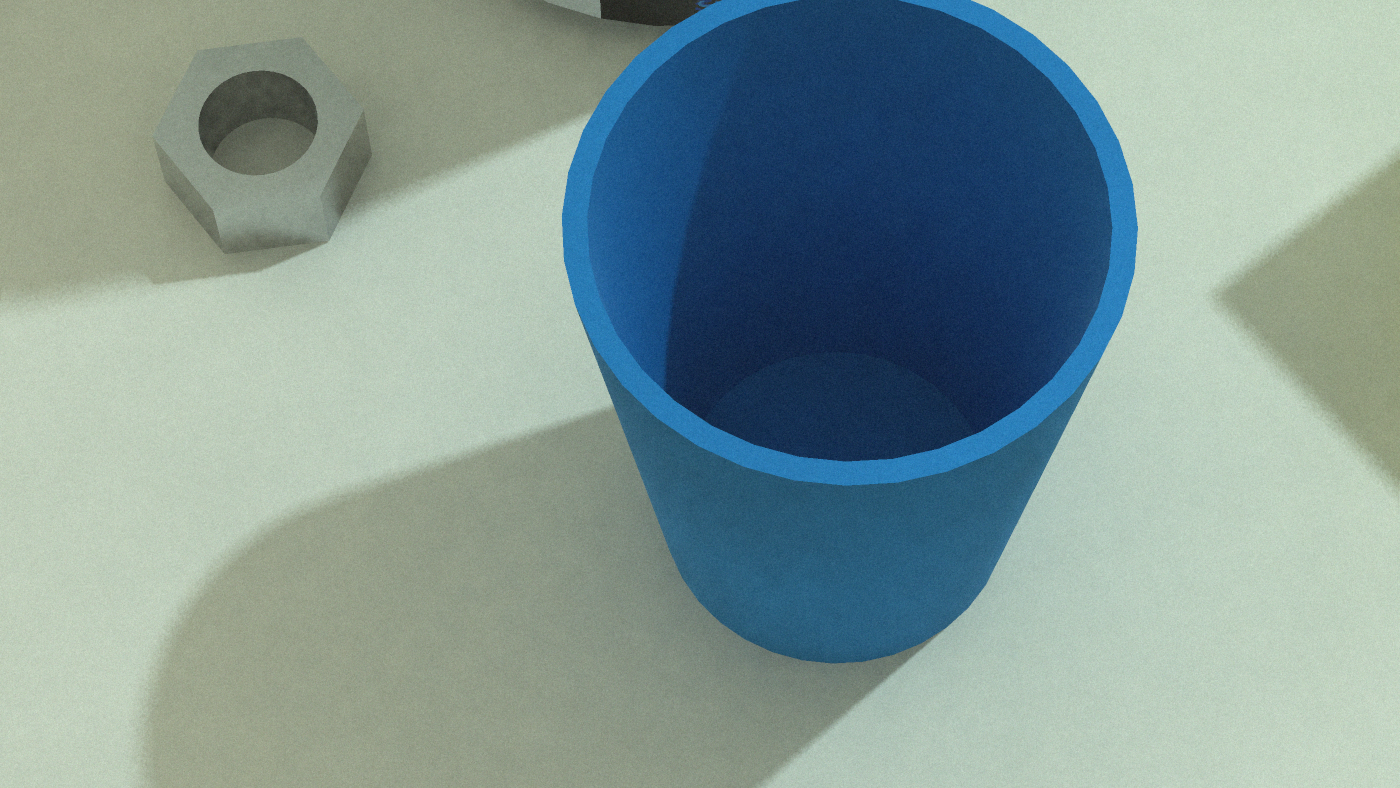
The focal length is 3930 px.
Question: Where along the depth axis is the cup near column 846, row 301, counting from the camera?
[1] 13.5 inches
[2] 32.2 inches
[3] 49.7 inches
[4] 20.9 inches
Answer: 4

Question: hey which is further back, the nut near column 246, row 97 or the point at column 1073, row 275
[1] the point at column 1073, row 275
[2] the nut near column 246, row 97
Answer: 2

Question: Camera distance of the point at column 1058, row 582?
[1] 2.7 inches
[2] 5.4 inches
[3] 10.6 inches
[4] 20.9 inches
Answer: 4

